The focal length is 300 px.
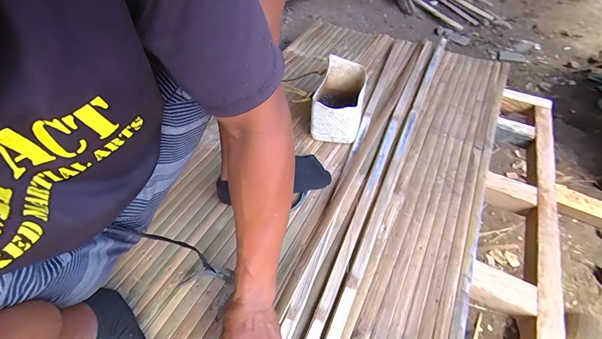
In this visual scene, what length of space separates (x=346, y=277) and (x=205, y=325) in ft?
0.763

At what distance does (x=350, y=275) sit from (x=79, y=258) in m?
0.373

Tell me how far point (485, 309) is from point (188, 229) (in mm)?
662

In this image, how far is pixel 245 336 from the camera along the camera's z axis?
0.365 meters

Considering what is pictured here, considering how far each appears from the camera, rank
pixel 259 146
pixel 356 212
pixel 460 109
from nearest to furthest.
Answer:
pixel 259 146
pixel 356 212
pixel 460 109

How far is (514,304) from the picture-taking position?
0.501 metres

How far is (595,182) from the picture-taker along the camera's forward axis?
3.223ft

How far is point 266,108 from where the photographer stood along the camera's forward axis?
276 millimetres

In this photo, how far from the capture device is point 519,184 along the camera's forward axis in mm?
675

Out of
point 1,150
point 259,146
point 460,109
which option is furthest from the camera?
point 460,109

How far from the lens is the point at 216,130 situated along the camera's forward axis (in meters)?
0.739

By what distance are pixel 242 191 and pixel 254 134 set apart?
74mm

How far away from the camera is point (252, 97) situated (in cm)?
25.9

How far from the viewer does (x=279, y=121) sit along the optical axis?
286mm

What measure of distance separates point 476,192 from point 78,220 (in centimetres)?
69.0

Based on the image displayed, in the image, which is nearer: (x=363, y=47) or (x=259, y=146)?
(x=259, y=146)

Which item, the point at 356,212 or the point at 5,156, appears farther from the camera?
the point at 356,212

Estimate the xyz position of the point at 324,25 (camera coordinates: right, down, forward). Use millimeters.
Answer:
(90, -540, 1124)

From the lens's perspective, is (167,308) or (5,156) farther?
(167,308)

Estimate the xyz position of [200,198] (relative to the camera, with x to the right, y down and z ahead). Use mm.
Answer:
(-205, 59, 612)

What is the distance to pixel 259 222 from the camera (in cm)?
34.4

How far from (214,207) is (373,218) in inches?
12.36

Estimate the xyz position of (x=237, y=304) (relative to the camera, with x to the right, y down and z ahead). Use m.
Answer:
(-0.080, 0.172, 0.380)
